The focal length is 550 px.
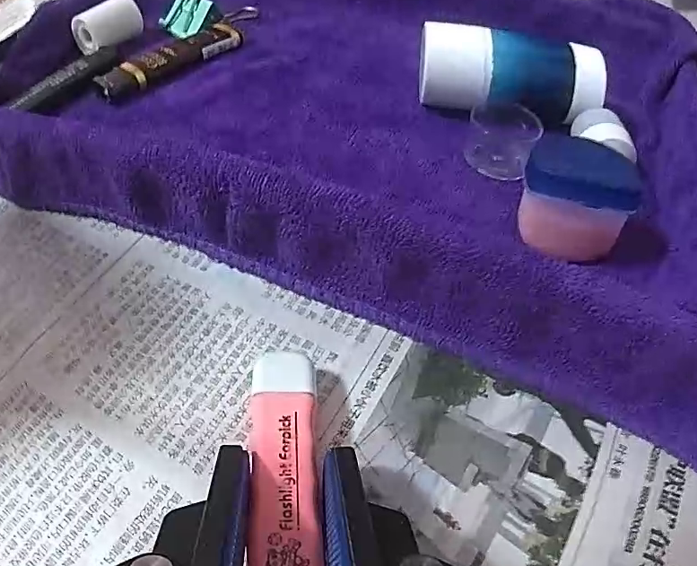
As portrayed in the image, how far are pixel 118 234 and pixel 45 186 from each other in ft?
0.120

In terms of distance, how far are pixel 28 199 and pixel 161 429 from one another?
117mm

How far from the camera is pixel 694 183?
0.526 feet

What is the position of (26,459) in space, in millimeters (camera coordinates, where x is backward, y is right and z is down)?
(-125, -86, 47)

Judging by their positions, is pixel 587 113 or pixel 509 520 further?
pixel 587 113

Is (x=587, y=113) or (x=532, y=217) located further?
(x=587, y=113)

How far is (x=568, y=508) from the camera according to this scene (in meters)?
0.122

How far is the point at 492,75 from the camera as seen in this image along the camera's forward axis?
198mm

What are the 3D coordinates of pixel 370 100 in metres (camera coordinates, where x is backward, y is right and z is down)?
(-0.227, 0.010, -0.078)

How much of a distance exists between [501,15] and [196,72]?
6.29 inches

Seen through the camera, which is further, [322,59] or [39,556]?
[322,59]

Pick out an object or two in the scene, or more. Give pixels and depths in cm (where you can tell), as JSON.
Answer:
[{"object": "purple towel", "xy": [320, 178]}, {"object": "pink earpick", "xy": [283, 519], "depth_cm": 10.6}, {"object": "pink jar", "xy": [571, 215], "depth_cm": 15.2}]

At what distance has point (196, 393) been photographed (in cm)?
14.2

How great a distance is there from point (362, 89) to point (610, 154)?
0.119m

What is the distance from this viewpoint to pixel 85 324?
15.6 centimetres

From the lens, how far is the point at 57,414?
13.5cm

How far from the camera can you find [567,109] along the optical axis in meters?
0.203

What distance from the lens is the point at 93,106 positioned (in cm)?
23.2
